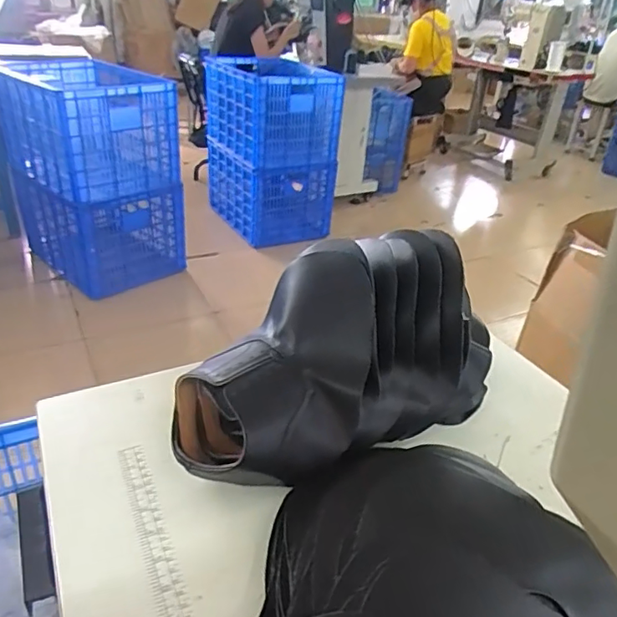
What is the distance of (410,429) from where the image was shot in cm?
49.4

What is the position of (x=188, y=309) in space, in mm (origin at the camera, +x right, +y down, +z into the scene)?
(-459, 5, 2075)

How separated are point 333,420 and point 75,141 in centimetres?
182.1

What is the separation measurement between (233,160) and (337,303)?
237.1 cm

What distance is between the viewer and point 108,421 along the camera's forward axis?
533 mm

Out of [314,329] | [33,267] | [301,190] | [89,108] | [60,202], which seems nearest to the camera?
[314,329]

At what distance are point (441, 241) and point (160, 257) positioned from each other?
199.2cm

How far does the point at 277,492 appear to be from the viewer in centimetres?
46.8

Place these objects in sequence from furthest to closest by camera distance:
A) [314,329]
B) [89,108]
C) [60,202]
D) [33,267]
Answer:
[33,267]
[60,202]
[89,108]
[314,329]

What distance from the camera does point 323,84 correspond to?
7.722ft

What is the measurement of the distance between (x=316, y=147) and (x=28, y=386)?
1.591m

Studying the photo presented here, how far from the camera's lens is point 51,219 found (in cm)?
227.2

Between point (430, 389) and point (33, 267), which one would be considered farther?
point (33, 267)

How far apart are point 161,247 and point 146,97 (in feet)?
2.091

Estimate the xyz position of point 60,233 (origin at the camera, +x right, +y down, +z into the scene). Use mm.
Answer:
(-1055, -319, 2308)

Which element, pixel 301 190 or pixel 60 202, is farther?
pixel 301 190

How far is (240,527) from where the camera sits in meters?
0.445

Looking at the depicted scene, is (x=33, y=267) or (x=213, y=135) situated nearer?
(x=33, y=267)

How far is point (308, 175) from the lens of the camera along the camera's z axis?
263.9 cm

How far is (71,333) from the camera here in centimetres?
192.8

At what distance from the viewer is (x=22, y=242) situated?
2.440 m

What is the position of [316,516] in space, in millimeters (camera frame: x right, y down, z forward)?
(6, 151, 394)

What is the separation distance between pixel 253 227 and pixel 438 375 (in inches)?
93.86
